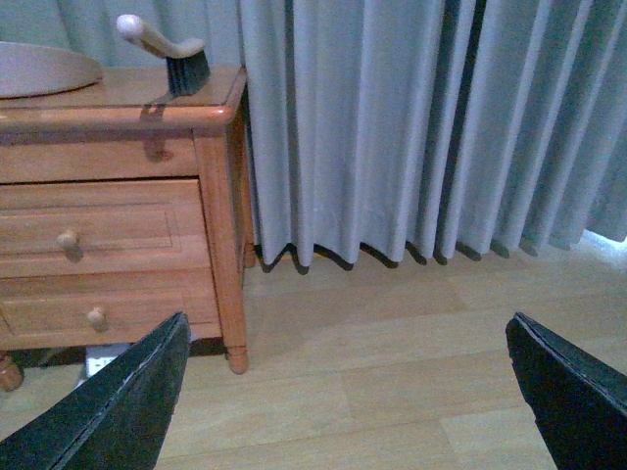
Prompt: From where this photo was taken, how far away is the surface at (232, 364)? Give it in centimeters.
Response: 72.5 cm

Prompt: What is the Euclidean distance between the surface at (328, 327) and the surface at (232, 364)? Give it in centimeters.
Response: 24.5 cm

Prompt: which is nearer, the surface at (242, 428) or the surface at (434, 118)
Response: the surface at (242, 428)

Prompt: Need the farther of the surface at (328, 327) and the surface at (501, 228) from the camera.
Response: the surface at (501, 228)

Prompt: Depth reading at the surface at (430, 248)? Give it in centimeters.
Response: 100.5 cm

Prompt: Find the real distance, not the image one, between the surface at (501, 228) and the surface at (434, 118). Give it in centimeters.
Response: 38.8 cm

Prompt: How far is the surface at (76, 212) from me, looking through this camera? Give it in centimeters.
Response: 52.8 cm

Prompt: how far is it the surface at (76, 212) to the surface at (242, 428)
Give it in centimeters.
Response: 43.6 cm

